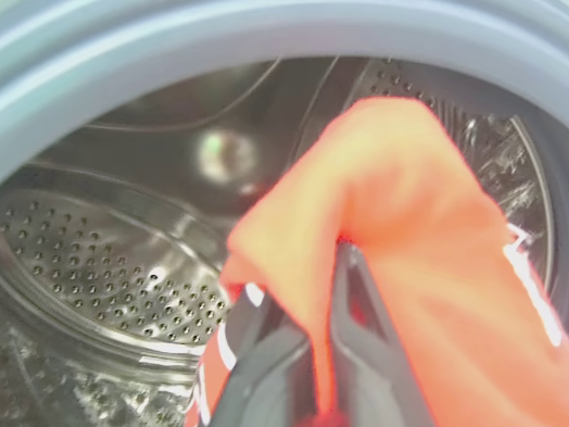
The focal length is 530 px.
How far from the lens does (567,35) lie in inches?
5.71

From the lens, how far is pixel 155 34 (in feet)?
0.442

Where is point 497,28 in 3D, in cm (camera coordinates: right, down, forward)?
(5.9, -5.1, 14.4)

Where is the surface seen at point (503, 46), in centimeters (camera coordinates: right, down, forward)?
(6.2, -4.8, 14.7)

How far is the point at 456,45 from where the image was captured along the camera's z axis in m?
0.147

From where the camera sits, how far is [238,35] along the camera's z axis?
138 millimetres

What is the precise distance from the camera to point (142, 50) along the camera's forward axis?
13.6 cm

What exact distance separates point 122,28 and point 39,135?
0.036 metres

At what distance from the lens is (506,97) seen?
179 millimetres

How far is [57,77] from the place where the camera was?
5.38 inches

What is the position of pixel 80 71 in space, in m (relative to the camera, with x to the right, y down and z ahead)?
(-0.050, -0.035, 0.136)

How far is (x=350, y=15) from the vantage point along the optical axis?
0.452 feet

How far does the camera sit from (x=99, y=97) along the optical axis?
14.1cm
